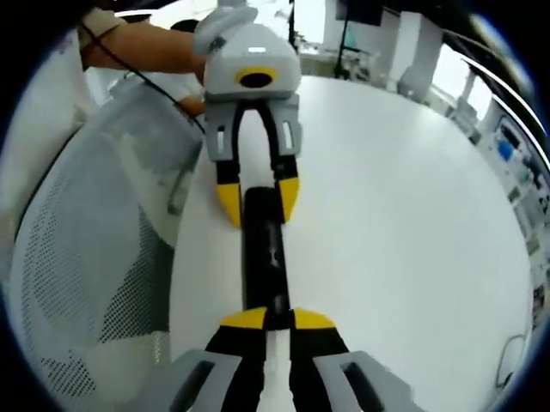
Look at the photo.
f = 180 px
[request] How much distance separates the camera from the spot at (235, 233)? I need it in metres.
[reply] 0.188 m
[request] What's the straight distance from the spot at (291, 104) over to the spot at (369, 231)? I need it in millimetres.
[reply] 162 mm
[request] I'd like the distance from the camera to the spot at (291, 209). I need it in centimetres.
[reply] 18.2 cm
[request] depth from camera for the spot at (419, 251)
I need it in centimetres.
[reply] 17.6 cm
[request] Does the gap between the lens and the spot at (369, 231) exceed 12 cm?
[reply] Yep
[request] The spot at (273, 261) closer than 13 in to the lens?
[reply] Yep
